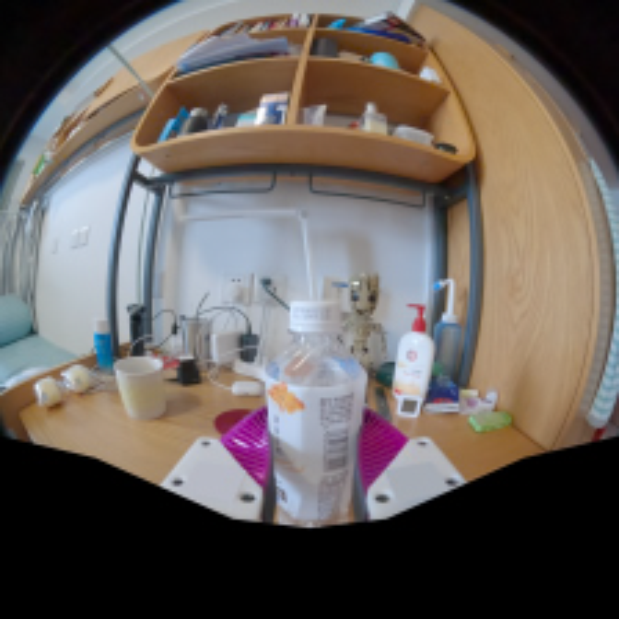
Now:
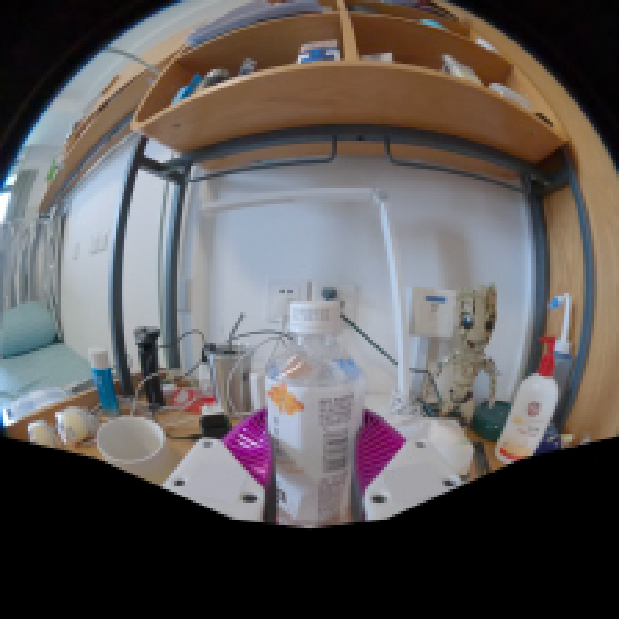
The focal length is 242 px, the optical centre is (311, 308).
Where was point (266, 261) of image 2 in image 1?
[222, 258]
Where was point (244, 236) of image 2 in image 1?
[206, 239]
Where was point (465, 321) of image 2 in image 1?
[353, 296]
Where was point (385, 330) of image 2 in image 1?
hidden
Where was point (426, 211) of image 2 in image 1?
[339, 223]
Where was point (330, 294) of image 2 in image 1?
[266, 281]
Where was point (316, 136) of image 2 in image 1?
[262, 172]
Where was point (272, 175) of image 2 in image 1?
[229, 194]
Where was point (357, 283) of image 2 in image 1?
[286, 274]
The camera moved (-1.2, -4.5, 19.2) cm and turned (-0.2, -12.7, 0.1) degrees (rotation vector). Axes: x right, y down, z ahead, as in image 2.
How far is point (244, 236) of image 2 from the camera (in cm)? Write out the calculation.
Same point in image 1: (206, 239)
Lens distortion: too large to triangulate
Estimated depth: about 48.3 cm
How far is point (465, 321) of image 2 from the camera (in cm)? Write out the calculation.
Same point in image 1: (353, 296)
Lens distortion: too large to triangulate
Estimated depth: about 27.7 cm
